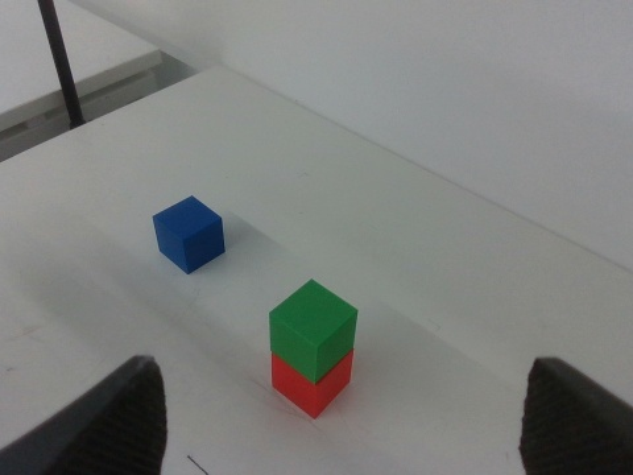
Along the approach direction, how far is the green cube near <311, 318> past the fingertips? Around 31 centimeters to go.
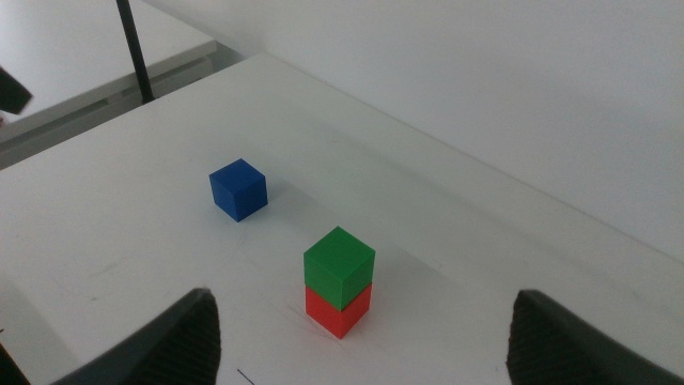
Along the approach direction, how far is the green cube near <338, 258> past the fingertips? Around 31 centimeters to go.
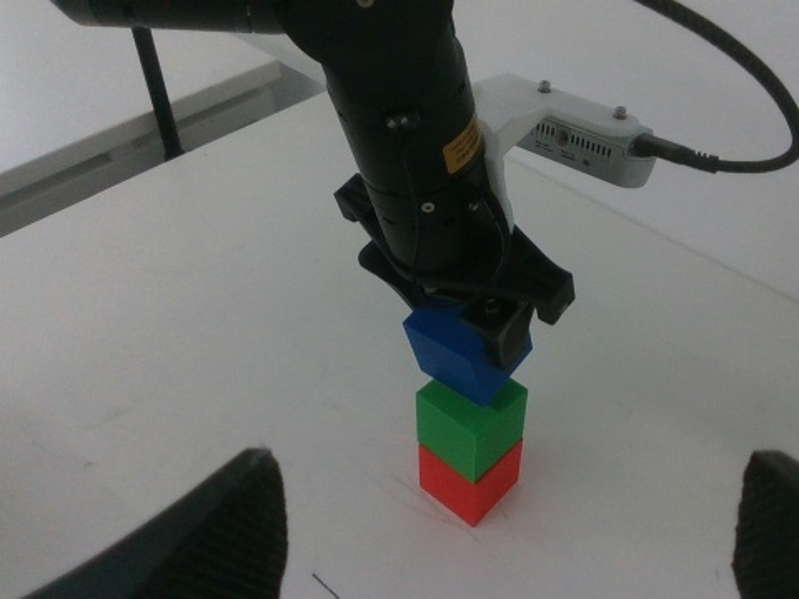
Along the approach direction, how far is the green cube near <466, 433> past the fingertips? Around 29 centimeters to go.
